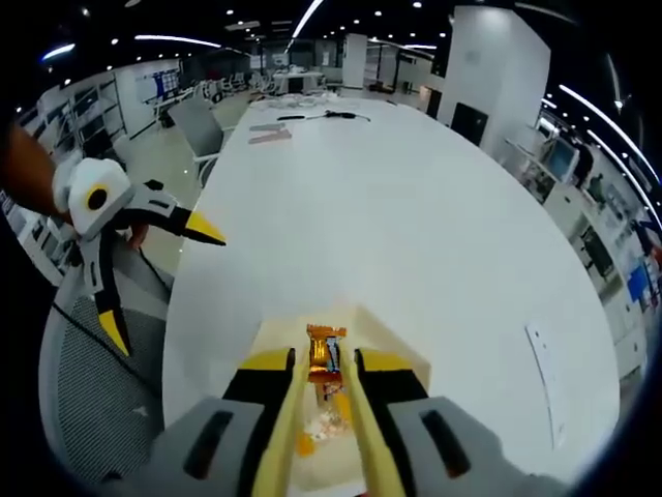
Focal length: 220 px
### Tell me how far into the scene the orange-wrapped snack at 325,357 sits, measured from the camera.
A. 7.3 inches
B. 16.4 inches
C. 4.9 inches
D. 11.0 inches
C.

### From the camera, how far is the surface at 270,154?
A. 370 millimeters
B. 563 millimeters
B.

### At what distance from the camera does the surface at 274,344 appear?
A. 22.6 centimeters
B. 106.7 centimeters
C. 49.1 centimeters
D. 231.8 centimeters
A.

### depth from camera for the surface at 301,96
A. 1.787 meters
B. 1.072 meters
B.

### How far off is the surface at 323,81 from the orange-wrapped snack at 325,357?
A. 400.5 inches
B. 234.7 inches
B.

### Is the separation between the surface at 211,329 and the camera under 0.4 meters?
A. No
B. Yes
B.

